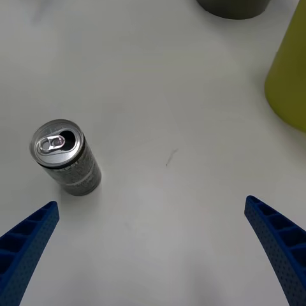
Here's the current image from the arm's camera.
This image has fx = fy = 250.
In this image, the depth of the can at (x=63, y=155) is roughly 238 millimetres.
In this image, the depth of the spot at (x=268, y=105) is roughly 392 millimetres.
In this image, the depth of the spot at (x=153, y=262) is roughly 296 millimetres.
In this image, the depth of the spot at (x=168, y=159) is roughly 350 millimetres.
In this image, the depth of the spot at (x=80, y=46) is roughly 439 millimetres.
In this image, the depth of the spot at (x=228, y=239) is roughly 308 millimetres.
